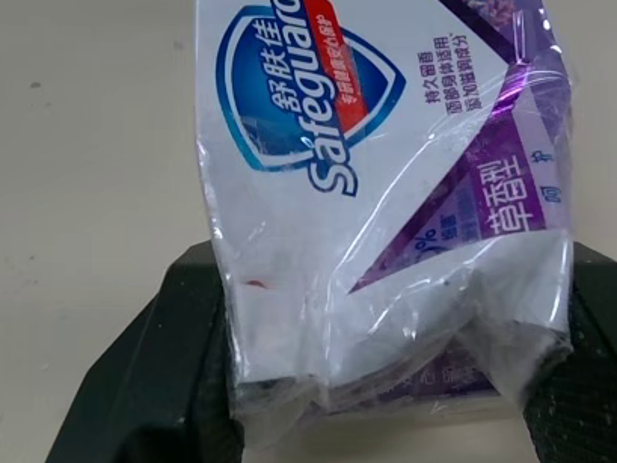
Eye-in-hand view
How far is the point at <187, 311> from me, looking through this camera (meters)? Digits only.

0.070

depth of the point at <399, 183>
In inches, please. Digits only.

2.9

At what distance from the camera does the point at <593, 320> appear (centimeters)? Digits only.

6.7

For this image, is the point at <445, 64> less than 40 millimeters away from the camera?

no

